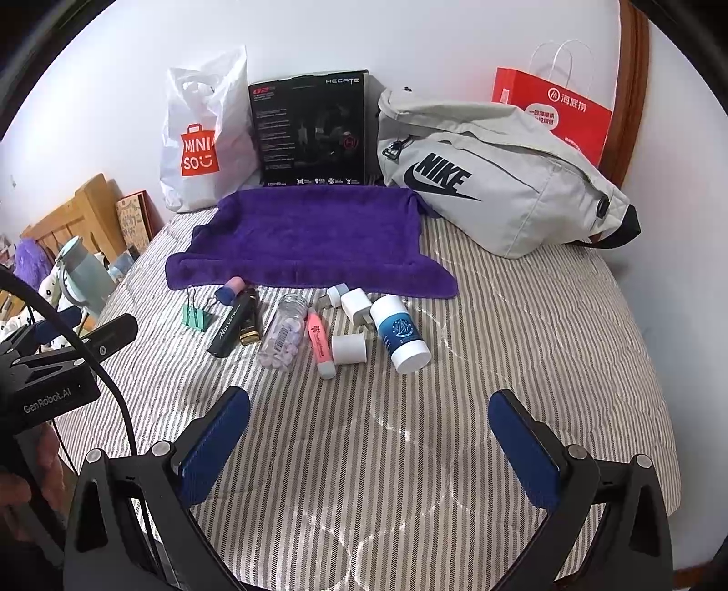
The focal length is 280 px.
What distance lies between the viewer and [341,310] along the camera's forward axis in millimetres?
317

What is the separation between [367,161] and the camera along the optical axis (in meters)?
0.478

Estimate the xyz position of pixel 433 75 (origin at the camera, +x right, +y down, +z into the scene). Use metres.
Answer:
(0.120, -0.443, 0.381)

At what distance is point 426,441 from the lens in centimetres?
22.1

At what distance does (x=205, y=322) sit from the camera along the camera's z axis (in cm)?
30.2

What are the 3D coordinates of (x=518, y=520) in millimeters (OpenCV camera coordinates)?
(128, 182, 165)

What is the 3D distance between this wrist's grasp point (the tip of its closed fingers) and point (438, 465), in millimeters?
136

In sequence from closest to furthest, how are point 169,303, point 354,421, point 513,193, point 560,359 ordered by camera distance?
point 354,421 → point 560,359 → point 513,193 → point 169,303

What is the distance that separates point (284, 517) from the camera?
0.176 m

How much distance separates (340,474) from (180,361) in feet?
0.731

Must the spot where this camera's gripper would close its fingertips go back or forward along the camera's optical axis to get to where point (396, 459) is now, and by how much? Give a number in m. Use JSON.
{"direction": "forward", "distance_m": 0.082}

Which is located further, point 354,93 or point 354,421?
point 354,93

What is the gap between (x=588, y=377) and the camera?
0.814ft

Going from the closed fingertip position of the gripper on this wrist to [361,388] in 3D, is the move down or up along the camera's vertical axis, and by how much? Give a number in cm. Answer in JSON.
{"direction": "down", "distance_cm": 3.8}

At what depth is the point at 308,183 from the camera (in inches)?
19.91

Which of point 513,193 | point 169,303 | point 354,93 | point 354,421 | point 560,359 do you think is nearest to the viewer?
point 354,421

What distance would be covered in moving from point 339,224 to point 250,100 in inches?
11.92

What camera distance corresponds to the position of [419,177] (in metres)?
0.401

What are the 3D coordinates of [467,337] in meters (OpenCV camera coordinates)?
(0.107, 0.030, 0.292)

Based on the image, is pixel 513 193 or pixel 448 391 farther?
pixel 513 193

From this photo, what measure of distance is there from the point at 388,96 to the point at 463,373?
44.4 cm

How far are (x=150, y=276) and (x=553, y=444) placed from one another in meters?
0.539

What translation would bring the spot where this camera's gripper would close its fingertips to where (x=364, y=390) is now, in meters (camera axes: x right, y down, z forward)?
(-0.006, 0.039, 0.126)

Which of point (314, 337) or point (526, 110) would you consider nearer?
point (314, 337)

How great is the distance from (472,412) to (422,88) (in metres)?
0.543

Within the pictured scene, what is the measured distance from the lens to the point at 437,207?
1.349ft

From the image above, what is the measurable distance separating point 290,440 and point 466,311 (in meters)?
0.234
